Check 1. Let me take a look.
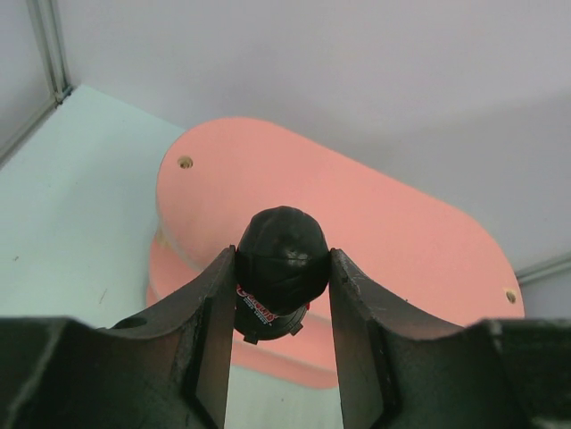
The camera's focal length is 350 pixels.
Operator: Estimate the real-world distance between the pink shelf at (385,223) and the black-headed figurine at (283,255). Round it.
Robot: approx 25 cm
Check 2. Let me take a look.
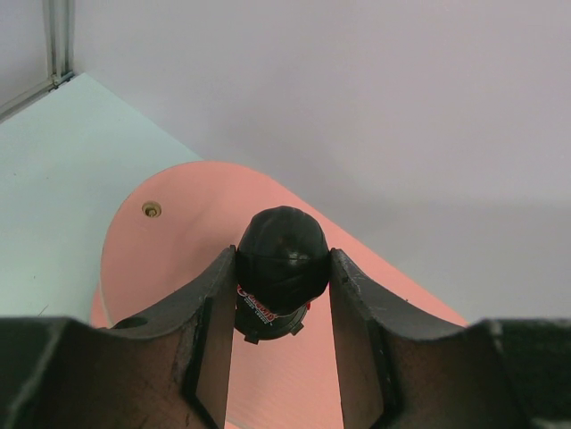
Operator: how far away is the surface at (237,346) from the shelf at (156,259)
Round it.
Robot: My estimate is 8 cm.
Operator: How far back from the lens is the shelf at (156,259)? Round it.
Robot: Its depth is about 23 cm.
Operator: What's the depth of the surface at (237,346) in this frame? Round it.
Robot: Roughly 23 cm from the viewpoint.
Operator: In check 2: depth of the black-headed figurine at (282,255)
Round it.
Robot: That's 14 cm.
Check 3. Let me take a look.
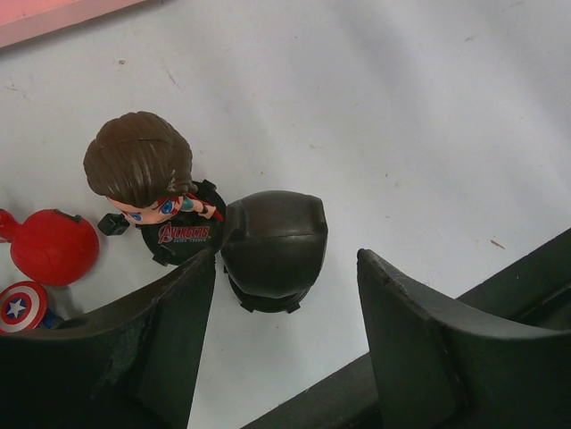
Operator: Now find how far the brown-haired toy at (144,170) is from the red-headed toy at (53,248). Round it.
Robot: About 9 cm.
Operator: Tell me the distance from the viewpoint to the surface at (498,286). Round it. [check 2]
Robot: About 68 cm from the camera.
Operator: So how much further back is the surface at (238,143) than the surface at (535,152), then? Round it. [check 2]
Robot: The gap is 19 cm.
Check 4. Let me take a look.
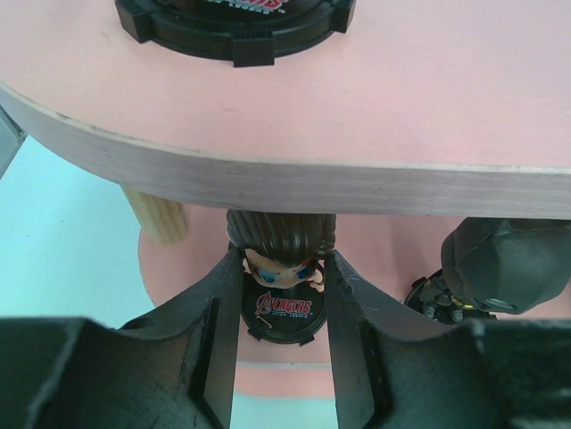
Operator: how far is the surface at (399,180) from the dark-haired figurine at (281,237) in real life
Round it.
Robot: Just about 7 cm.
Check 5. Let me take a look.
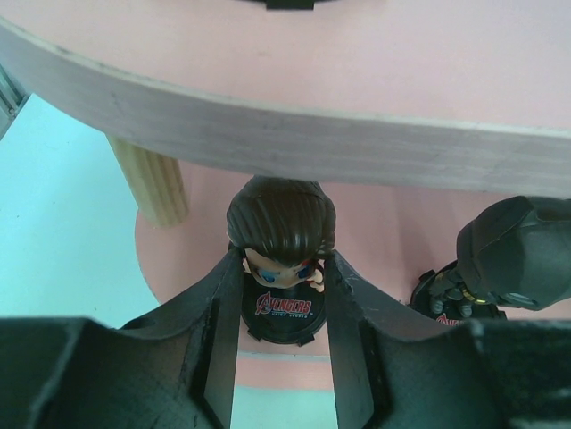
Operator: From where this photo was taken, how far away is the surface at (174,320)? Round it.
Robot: Maybe 8 cm.
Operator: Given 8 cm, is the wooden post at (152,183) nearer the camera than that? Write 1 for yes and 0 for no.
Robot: 0
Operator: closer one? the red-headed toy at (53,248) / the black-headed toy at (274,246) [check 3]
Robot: Pretty sure it's the black-headed toy.
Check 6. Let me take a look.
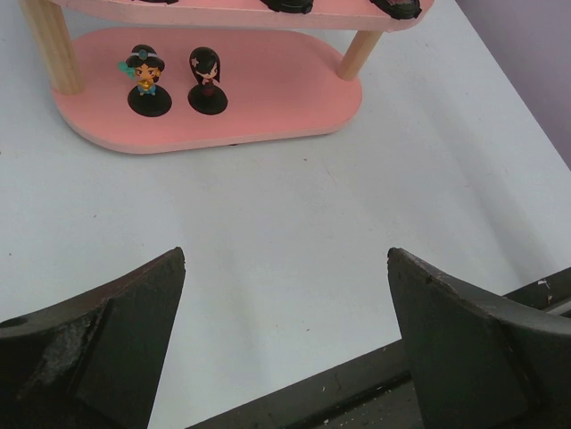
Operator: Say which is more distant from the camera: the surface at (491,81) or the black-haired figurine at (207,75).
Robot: Looks like the surface at (491,81).
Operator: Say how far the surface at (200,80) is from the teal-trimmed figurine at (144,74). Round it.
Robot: They're about 6 cm apart.
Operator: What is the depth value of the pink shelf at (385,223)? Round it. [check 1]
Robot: Looks like 36 cm.
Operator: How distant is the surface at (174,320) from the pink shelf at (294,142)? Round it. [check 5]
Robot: ~5 cm
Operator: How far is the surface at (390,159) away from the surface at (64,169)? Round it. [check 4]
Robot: About 57 cm, straight-line.
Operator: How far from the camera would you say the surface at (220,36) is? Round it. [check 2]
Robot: The surface at (220,36) sits about 51 cm away.
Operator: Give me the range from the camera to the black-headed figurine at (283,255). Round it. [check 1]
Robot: Approximately 14 cm.
